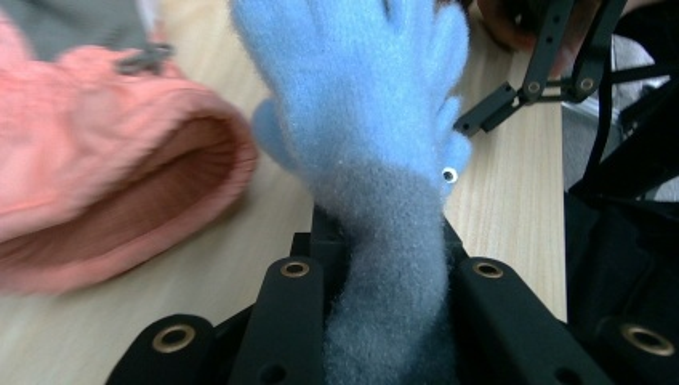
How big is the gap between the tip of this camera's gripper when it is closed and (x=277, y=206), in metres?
0.064

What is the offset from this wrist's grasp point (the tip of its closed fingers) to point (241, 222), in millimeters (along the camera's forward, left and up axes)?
(44, 54, -6)

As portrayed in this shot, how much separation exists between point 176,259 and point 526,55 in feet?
0.868

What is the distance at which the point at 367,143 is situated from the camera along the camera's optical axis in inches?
3.19

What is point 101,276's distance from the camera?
0.127m

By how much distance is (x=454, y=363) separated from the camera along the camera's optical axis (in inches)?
2.80

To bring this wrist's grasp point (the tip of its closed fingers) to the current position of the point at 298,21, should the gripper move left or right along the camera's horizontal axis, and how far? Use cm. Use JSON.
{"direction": "left", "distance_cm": 1.9}

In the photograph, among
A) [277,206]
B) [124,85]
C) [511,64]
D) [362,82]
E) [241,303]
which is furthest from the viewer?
[511,64]

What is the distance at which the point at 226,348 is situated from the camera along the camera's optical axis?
0.209ft

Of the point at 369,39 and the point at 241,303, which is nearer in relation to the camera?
the point at 369,39

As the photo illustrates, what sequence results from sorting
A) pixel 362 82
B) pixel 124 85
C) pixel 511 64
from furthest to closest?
pixel 511 64 > pixel 124 85 > pixel 362 82

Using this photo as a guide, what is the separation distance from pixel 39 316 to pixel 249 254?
77 mm

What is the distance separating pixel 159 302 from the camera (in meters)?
0.137

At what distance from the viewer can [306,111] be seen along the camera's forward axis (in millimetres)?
85

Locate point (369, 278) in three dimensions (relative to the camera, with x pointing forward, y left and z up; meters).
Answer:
(0.077, -0.006, -0.019)

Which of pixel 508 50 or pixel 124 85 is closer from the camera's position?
pixel 124 85

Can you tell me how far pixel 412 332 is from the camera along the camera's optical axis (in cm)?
7.2

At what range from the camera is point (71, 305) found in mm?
129

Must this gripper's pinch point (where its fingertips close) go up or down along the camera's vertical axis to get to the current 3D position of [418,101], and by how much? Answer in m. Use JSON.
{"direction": "up", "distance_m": 0.030}

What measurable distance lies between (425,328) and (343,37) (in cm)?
6.8

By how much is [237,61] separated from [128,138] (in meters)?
0.103

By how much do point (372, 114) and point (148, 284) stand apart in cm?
11.6

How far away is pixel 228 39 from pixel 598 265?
33.5 cm

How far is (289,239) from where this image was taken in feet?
0.523

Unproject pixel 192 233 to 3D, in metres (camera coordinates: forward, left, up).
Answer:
(0.150, 0.064, -0.018)

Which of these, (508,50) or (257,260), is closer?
(257,260)

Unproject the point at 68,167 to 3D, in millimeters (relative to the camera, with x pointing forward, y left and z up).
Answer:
(105, 83, 8)
